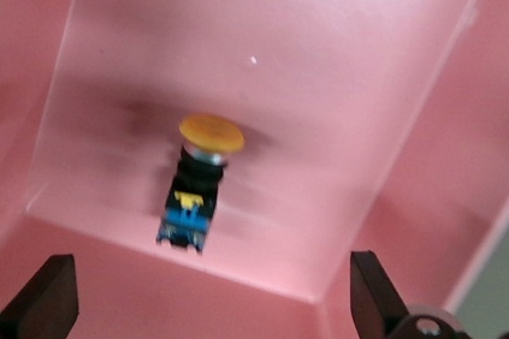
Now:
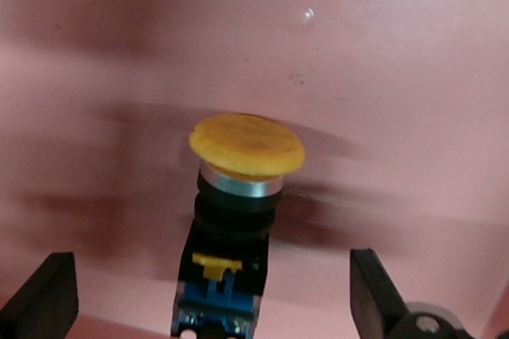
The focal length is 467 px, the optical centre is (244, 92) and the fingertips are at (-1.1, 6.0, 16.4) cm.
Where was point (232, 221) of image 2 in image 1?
[198, 175]
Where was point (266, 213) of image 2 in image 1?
[218, 173]
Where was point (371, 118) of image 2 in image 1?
[283, 123]
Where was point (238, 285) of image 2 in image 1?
[199, 212]
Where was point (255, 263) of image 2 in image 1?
[210, 201]
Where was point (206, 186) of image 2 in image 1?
[185, 155]
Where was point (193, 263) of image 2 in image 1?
[174, 197]
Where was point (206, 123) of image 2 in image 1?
[189, 118]
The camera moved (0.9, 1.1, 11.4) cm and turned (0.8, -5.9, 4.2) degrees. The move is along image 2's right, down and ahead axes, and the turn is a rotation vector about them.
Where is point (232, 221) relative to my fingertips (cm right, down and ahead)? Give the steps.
In image 1: (198, 175)
Lens distortion: small
Without the rotation = (198, 175) rotated by (-0.8, 5.9, -4.2) degrees = (253, 183)
Parallax in y = 183 - 221 = -38 px
Pixels from centre = 183 - 92 = 91 px
Depth = (focal length * move down - pixels from centre * move ahead) / parallax = (467 * 1.1 - 91 * 11.4) / (-38) = (513.7 - 1037.4) / (-38) = -523.7 / (-38) = 13.8 cm
Right of the camera = (x - centre x) * depth / focal length = (232 - 244) * 13.8 / 467 = -0.4 cm
Down from the camera = (y - centre y) * depth / focal length = (221 - 92) * 13.8 / 467 = 3.8 cm
Offset = (right, down, depth) - fingertips = (-0.4, 3.8, 13.8) - (-1.1, 6.0, 16.4) = (0.7, -2.2, -2.6) cm
Between the fingers? no
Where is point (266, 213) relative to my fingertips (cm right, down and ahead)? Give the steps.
In image 1: (218, 173)
Lens distortion: small
Without the rotation = (218, 173) rotated by (-0.8, 5.9, -4.2) degrees = (272, 180)
Parallax in y = 180 - 213 = -33 px
Pixels from centre = 180 - 92 = 88 px
Depth = (focal length * move down - pixels from centre * move ahead) / parallax = (467 * 1.1 - 88 * 11.4) / (-33) = (513.7 - 1003.2) / (-33) = -489.5 / (-33) = 14.8 cm
Right of the camera = (x - centre x) * depth / focal length = (266 - 244) * 14.8 / 467 = 0.7 cm
Down from the camera = (y - centre y) * depth / focal length = (213 - 92) * 14.8 / 467 = 3.8 cm
Offset = (right, down, depth) - fingertips = (0.7, 3.8, 14.8) - (-1.1, 6.0, 16.4) = (1.8, -2.2, -1.6) cm
Between the fingers? no
